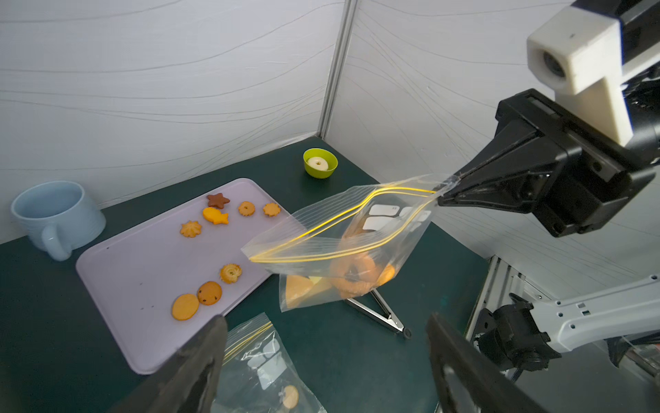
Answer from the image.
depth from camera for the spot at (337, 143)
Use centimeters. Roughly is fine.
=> 95
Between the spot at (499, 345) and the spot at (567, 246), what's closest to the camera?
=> spot at (499, 345)
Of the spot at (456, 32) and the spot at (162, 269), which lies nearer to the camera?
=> spot at (162, 269)
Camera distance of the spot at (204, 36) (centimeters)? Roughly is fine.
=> 48
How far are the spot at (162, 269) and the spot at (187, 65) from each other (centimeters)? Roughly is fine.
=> 39
